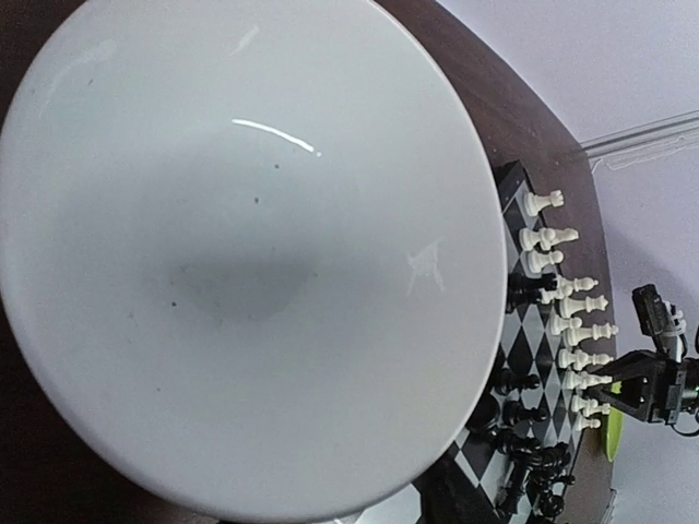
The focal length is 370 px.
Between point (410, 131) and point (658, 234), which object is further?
point (658, 234)

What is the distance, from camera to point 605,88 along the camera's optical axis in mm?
413

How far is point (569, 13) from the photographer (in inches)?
10.93

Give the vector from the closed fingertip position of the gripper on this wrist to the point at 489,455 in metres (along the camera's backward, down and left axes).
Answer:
(-0.085, 0.048, -0.071)

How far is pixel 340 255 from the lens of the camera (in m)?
0.12

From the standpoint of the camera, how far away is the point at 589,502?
397mm

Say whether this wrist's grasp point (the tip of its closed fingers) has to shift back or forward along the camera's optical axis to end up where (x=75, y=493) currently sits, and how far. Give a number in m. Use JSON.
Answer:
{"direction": "back", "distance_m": 0.025}

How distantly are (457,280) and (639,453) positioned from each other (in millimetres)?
757

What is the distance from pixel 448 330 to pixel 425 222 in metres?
0.03

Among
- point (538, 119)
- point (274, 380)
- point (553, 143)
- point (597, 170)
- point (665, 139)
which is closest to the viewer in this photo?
point (274, 380)

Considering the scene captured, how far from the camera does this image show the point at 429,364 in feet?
0.29

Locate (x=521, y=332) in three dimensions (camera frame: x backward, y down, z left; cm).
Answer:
(-21.4, 3.7, -10.1)

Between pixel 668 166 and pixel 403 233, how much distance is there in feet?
2.44

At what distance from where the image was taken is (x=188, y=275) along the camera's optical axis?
9.4cm

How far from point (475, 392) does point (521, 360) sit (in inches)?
5.86

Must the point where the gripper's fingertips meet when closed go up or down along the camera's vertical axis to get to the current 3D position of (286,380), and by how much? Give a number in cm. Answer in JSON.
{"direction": "up", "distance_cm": 2.6}

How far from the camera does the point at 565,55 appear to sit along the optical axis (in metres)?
0.35

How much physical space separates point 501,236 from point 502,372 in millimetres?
116

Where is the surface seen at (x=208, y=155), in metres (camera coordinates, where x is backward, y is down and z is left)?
(-0.099, -0.035, 0.045)

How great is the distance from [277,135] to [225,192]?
0.02 meters

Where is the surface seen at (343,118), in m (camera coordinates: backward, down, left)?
(-0.107, -0.048, 0.005)

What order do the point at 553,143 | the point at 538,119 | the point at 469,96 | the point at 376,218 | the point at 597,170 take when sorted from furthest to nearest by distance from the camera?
the point at 597,170
the point at 553,143
the point at 538,119
the point at 469,96
the point at 376,218

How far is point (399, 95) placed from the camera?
0.331ft

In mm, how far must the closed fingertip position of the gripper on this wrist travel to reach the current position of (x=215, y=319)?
57

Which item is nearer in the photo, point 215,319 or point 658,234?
point 215,319

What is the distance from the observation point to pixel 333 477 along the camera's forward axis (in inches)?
2.48

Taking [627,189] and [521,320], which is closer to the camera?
[521,320]
